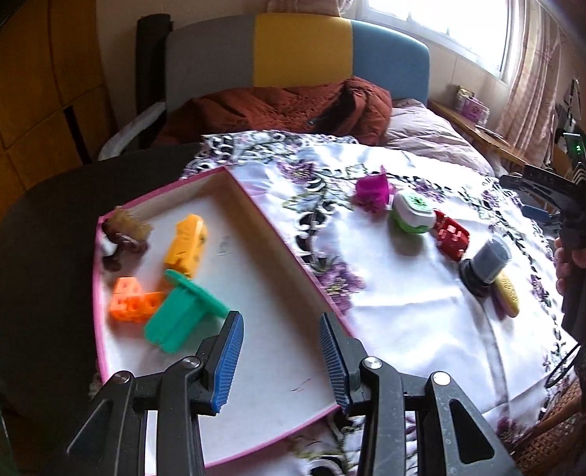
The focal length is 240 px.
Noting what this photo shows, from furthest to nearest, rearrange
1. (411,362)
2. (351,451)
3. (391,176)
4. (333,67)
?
(333,67) > (391,176) > (411,362) > (351,451)

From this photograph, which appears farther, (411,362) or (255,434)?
(411,362)

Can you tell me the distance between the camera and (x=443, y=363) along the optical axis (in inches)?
6.77

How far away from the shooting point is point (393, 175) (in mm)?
391

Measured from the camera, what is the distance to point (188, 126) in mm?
667

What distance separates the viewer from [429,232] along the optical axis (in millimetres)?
299

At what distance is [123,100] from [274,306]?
1506 millimetres

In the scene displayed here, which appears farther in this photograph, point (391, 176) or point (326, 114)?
point (326, 114)

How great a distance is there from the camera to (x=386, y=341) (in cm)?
18.9

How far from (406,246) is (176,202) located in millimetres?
307

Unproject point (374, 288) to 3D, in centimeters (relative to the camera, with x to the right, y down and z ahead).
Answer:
(8.2, 5.0, 22.7)

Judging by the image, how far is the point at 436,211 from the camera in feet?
0.985

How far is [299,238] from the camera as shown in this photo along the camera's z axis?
276 mm

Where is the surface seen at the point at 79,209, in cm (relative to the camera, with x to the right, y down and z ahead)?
(-38.4, -6.1, 30.0)

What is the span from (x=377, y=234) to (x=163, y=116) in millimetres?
992

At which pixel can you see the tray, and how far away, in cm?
(100, 293), 17.9 cm

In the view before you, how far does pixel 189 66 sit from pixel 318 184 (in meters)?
0.857

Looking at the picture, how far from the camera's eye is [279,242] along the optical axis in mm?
226
